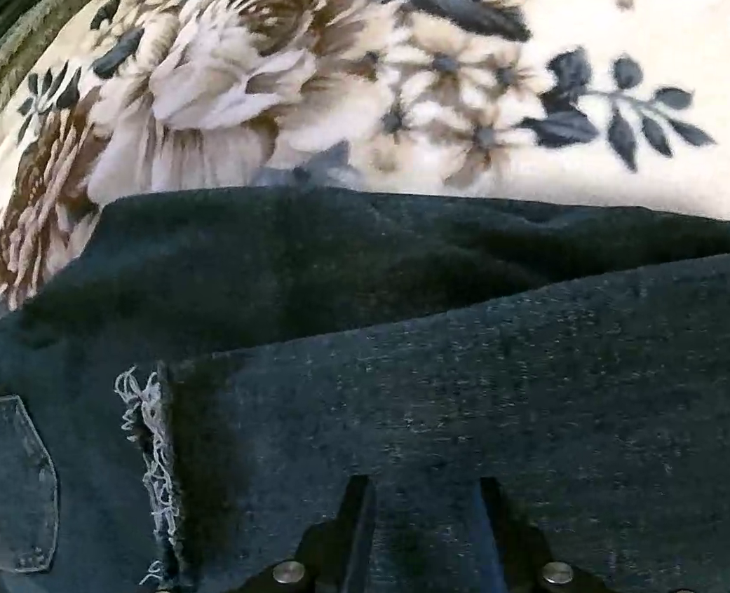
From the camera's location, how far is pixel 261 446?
0.14 m

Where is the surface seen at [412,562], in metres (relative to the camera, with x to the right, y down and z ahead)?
(0.013, 0.085, 0.114)

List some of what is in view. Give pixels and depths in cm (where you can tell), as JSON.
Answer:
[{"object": "jeans", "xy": [564, 394], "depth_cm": 10.9}, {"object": "frayed tear", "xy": [155, 457], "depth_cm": 14.1}, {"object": "back pocket", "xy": [8, 485]}, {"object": "blanket", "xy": [564, 8]}]

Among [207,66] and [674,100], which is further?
[207,66]

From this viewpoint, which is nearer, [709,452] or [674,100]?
[709,452]

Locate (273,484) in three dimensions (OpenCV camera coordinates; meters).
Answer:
(-0.034, 0.063, 0.132)

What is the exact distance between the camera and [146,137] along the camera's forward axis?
192 mm

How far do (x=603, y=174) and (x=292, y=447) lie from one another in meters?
0.15

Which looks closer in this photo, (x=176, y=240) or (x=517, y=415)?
(x=517, y=415)

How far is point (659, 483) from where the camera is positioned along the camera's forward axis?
96mm

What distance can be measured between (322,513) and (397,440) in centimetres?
3.7

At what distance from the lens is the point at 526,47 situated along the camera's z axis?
0.485ft

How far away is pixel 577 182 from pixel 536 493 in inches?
4.30

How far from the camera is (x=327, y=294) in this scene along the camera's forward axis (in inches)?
5.61

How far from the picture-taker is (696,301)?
101 millimetres

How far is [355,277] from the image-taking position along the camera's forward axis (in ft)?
0.46

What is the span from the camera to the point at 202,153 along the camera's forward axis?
181 mm

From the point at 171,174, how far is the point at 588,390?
0.20m
